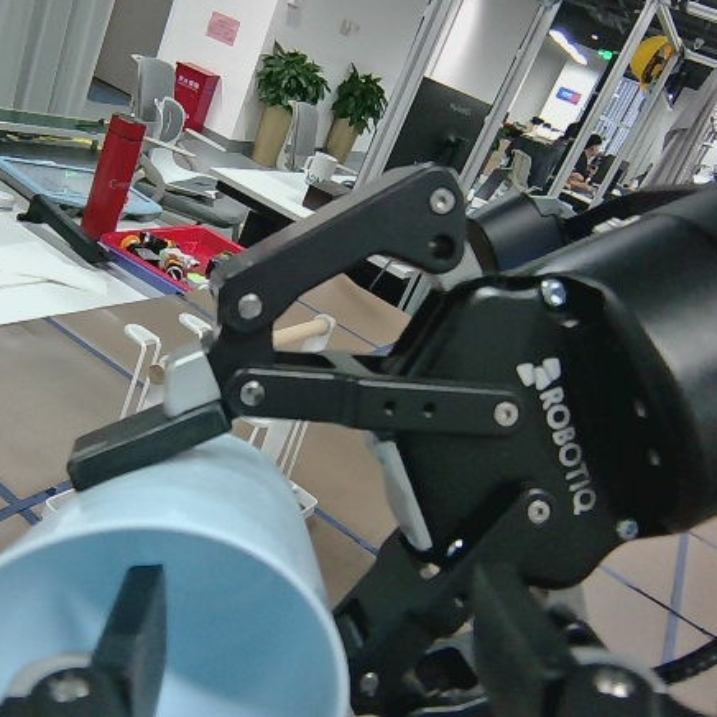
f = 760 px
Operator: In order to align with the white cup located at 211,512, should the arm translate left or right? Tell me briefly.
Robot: Relative to the end effector, the white cup located at 211,512 falls on the left.
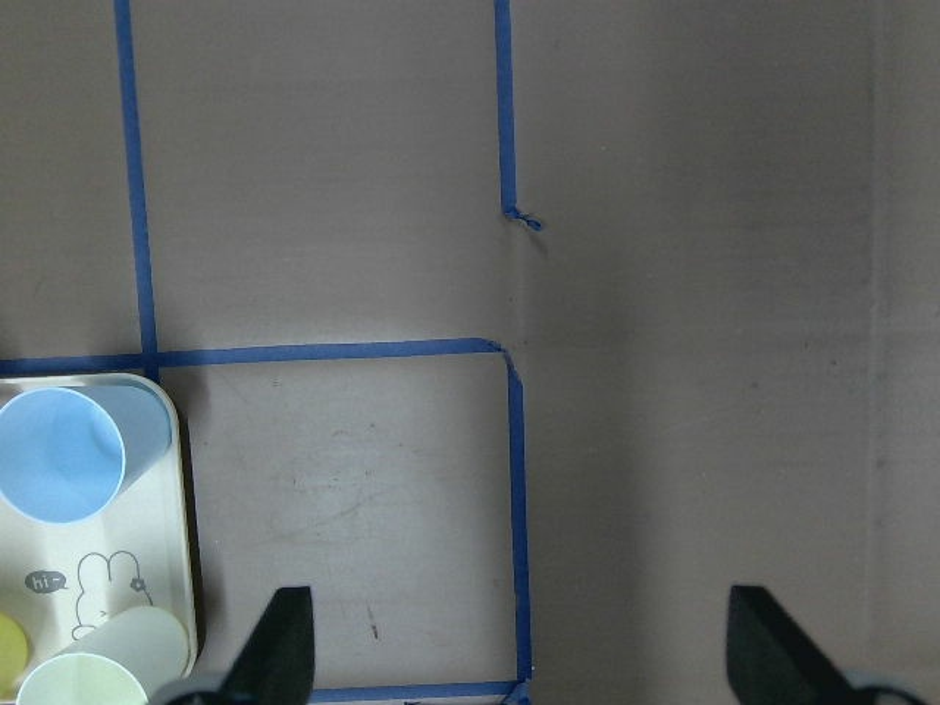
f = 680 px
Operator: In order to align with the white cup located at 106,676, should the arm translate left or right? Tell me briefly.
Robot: Relative to the end effector, the white cup located at 106,676 falls on the left.
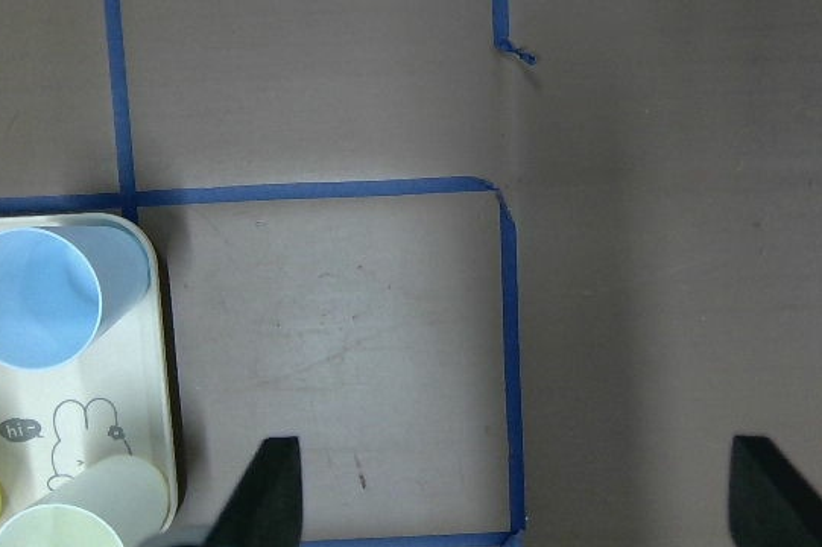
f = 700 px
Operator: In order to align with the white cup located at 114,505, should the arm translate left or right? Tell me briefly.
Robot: Relative to the end effector, the white cup located at 114,505 falls on the left.
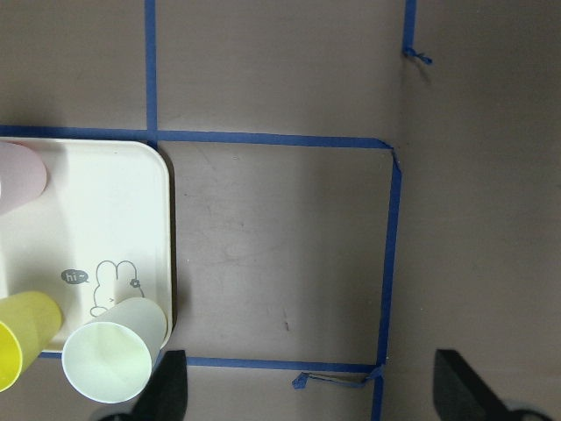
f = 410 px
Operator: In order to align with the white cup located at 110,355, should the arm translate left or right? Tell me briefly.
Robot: Relative to the end effector, the white cup located at 110,355 falls on the left.
